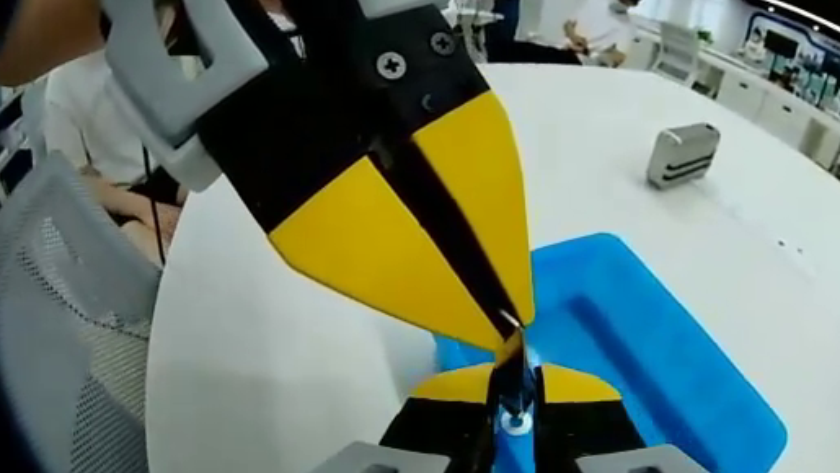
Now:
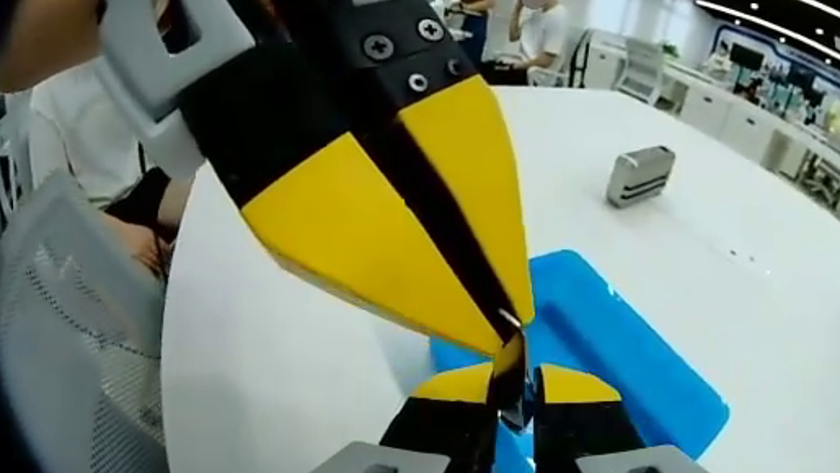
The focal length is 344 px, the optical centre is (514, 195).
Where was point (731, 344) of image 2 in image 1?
[779, 344]
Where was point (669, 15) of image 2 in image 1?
[702, 0]
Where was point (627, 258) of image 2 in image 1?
[669, 244]
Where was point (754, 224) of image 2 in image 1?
[798, 212]
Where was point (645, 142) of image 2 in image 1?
[687, 120]
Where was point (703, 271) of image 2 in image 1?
[749, 261]
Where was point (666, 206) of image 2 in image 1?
[709, 189]
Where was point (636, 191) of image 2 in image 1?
[679, 172]
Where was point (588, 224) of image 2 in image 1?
[628, 205]
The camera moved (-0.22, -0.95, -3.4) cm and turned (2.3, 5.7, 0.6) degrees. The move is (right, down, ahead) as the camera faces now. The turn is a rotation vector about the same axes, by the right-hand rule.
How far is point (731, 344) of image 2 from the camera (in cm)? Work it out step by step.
Match in image 1: (779, 344)
Lens distortion: too large to triangulate
Depth ≈ 25.3 cm
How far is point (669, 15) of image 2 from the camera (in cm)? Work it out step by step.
Match in image 1: (702, 0)
Lens distortion: too large to triangulate
Depth ≈ 516.2 cm
